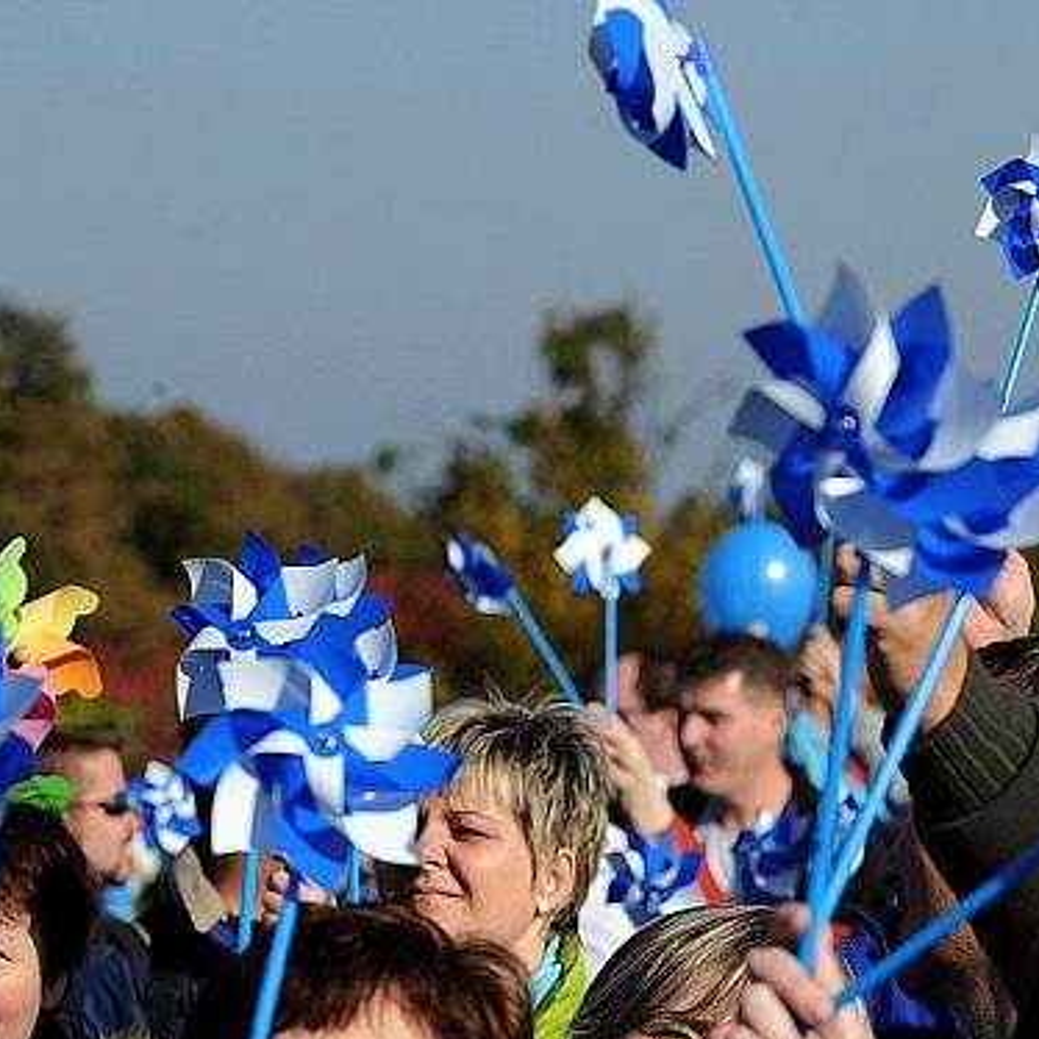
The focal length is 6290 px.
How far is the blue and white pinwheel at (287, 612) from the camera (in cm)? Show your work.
Opposite edges: (174, 620), (391, 621)
Real size: about 21.9 cm
Apparent size = sqrt((391 - 174)^2 + (621 - 620)^2) = 217 px
Distance from the camera = focal length * real size / apparent size = 6290 * 21.9 / 217 = 634.8 cm
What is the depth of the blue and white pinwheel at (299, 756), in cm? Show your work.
Opposite edges: (176, 764), (454, 763)
Real size: about 24.0 cm
Apparent size = sqrt((454 - 176)^2 + (764 - 763)^2) = 278 px
Distance from the camera = focal length * real size / apparent size = 6290 * 24.0 / 278 = 543.0 cm
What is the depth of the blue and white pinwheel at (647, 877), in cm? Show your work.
Opposite edges: (636, 830), (636, 927)
Real size: about 19.5 cm
Apparent size = 927 - 830 = 97 px
Distance from the camera = focal length * real size / apparent size = 6290 * 19.5 / 97 = 1264.5 cm
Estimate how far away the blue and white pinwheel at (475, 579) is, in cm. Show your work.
Opposite edges: (457, 532), (505, 617)
Real size: about 24.0 cm
Apparent size = sqrt((505 - 457)^2 + (617 - 532)^2) = 98 px
Distance from the camera = focal length * real size / apparent size = 6290 * 24.0 / 98 = 1540.4 cm
